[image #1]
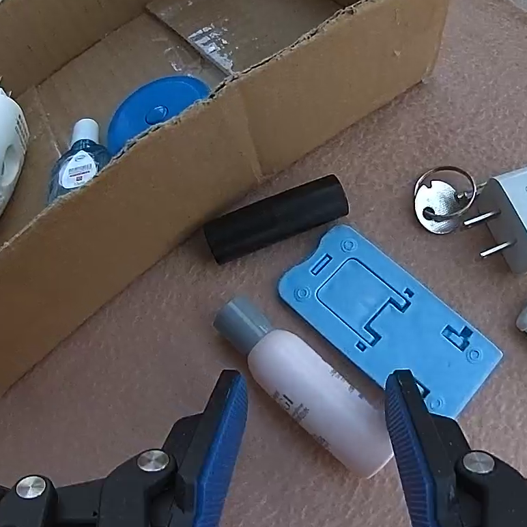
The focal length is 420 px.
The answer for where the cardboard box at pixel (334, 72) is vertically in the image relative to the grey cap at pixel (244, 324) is up.
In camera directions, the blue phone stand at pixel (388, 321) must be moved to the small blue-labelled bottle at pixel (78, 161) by 12 centimetres left, 6 centimetres up and 1 centimetre forward.
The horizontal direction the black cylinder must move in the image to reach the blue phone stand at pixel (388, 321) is right.
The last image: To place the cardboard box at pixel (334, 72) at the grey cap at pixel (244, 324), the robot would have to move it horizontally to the left in the image.
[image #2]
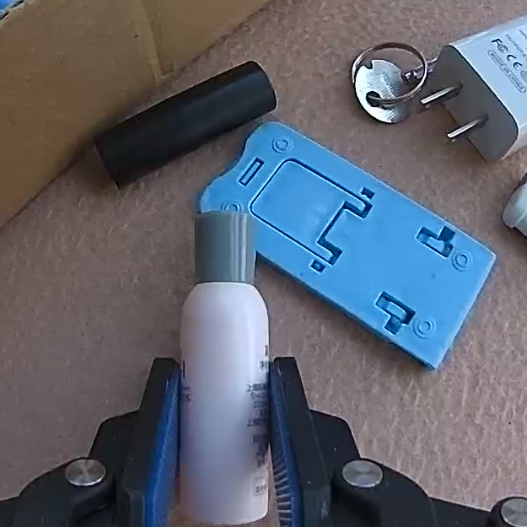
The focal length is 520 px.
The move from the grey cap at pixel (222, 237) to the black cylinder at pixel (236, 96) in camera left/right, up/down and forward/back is 0 centimetres right, 4 centimetres up and 2 centimetres forward.
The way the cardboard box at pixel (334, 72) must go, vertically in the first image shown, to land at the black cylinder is down.
